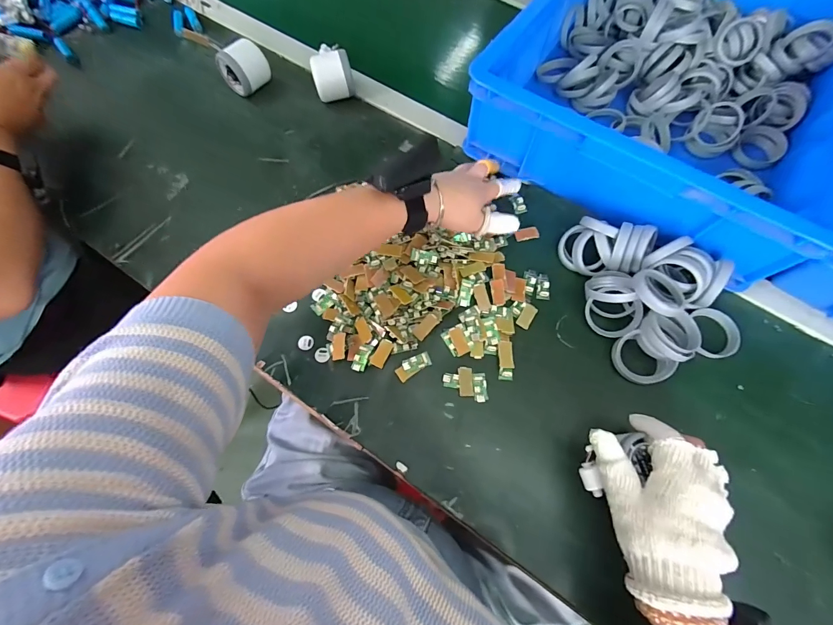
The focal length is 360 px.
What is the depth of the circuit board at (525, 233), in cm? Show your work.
Endpoints: (514, 236), (538, 231)
Real size ≈ 3.2 cm
Apparent size = √((538 − 514)² + (236 − 231)²) = 25 px
Depth = focal length × real size ÷ apparent size = 360 × 3.2 ÷ 25 = 46.1 cm
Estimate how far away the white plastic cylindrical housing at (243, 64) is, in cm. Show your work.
Endpoints: (229, 44), (258, 89)
Real size ≈ 8.4 cm
Apparent size = √((258 − 229)² + (89 − 44)²) = 54 px
Depth = focal length × real size ÷ apparent size = 360 × 8.4 ÷ 54 = 56.0 cm
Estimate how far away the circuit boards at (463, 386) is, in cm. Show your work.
Endpoints: (442, 377), (487, 392)
Real size ≈ 5.3 cm
Apparent size = √((487 − 442)² + (392 − 377)²) = 47 px
Depth = focal length × real size ÷ apparent size = 360 × 5.3 ÷ 47 = 40.6 cm
